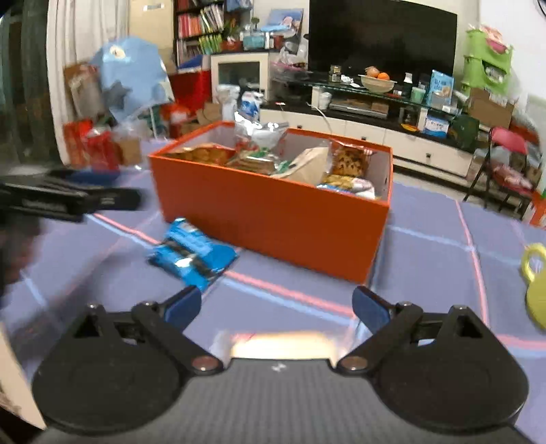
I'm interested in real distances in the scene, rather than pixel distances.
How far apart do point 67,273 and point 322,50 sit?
1855 mm

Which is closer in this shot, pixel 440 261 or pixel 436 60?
pixel 440 261

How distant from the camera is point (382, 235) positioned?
1.078ft

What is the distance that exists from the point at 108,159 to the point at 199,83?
1533 mm

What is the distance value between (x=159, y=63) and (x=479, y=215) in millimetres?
1799

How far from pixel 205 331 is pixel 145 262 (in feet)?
0.42

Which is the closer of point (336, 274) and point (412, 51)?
point (336, 274)

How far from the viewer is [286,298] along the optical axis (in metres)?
0.25

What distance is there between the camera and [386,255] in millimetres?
299

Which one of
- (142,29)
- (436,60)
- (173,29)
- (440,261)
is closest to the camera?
(440,261)

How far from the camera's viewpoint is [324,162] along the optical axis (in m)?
0.30

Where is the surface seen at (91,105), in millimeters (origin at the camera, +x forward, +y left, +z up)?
(1257, 1335, 860)

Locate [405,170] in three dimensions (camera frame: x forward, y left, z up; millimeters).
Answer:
(1419, -766, 350)

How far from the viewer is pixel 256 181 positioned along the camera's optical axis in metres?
0.24

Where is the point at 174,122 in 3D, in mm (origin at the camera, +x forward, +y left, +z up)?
(1628, 775, 762)

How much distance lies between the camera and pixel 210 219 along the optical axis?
0.975 ft

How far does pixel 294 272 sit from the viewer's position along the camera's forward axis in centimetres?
27.7

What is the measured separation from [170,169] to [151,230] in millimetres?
103

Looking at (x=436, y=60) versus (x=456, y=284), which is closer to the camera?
(x=456, y=284)

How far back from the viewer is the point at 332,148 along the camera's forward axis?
1.108 feet

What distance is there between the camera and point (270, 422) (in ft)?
0.13

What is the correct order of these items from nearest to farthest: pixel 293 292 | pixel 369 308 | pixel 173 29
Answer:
pixel 369 308
pixel 293 292
pixel 173 29

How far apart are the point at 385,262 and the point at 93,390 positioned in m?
0.30
